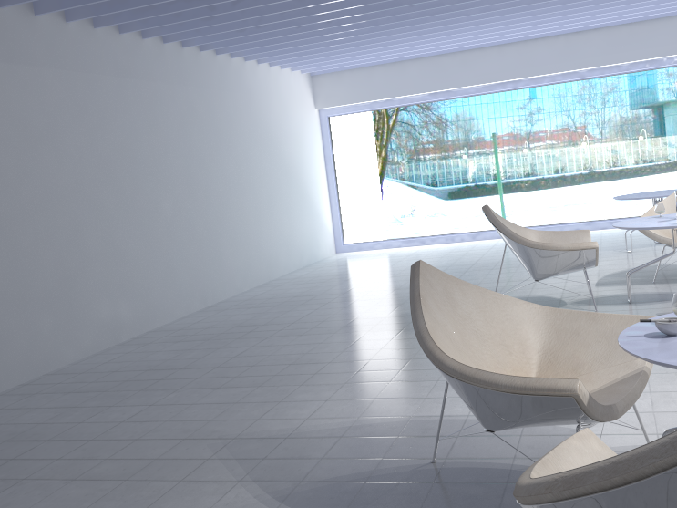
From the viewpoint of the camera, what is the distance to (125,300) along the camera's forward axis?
21.1 ft

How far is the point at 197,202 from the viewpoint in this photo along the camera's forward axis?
768 centimetres

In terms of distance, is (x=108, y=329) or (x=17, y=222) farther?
(x=108, y=329)

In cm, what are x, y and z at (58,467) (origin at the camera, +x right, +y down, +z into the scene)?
(-120, 92, 347)

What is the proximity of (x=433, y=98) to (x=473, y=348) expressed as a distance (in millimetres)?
8221

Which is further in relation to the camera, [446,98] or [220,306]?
[446,98]

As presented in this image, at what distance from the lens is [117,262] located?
6387 millimetres

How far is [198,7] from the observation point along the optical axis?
19.9ft

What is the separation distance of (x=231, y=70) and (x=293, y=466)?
625 centimetres

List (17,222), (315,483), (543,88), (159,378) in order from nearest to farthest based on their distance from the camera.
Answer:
1. (315,483)
2. (159,378)
3. (17,222)
4. (543,88)

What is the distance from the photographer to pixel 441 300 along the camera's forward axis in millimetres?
2849

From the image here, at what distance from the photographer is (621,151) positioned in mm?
11544

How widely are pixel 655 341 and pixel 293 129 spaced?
831cm

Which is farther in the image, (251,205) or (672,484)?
(251,205)

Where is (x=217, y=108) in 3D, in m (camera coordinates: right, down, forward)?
(-1.24, -1.49, 8.25)

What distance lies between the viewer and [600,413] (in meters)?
2.31

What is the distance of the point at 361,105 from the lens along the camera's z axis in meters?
11.0

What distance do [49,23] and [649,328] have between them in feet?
16.2

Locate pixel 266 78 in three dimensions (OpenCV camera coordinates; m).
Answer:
(-0.85, -2.06, 9.52)

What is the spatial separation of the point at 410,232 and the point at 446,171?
111 centimetres

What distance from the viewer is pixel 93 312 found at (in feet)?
19.8

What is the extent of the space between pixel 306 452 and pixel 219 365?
193cm

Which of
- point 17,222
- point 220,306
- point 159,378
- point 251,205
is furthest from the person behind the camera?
point 251,205
